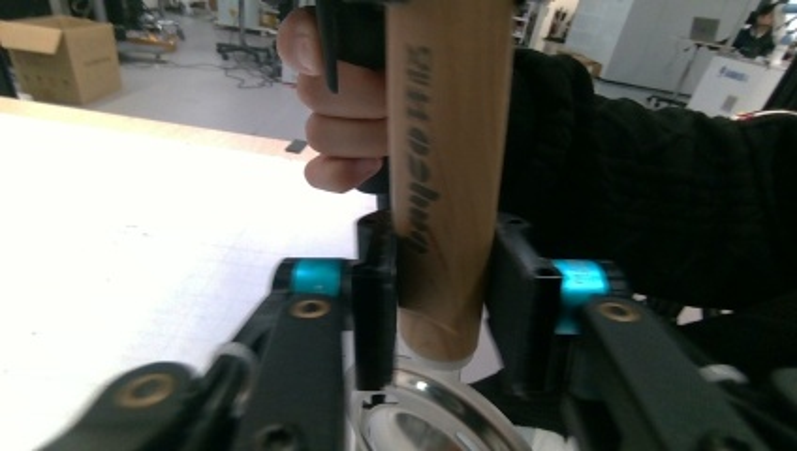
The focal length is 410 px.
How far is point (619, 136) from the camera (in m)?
0.27
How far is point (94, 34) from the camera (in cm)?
215.6
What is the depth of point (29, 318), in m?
0.25
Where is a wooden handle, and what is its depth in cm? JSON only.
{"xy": [450, 34], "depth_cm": 7.2}
